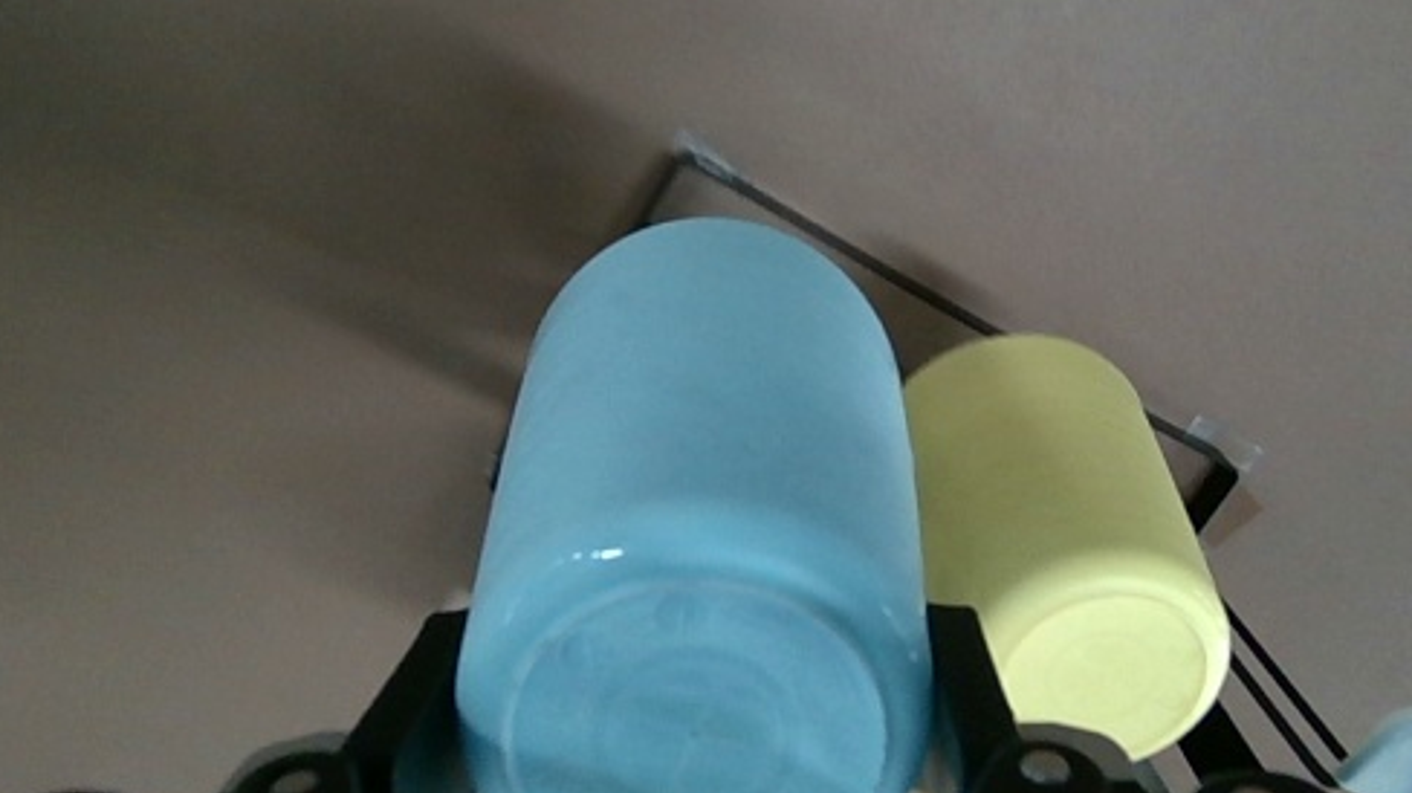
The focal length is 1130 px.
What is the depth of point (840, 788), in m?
0.134
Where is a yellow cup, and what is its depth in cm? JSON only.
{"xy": [1051, 510], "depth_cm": 26.1}
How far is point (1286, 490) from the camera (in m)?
0.414
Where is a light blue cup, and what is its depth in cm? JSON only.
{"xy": [692, 669], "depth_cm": 12.9}
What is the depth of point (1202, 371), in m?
0.395
